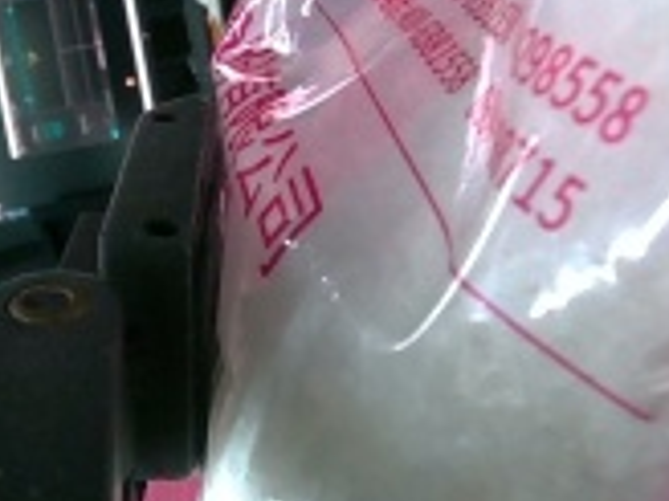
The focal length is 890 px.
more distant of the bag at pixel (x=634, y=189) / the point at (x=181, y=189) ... The point at (x=181, y=189)
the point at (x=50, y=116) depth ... 201.8cm
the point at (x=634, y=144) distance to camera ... 6.6cm
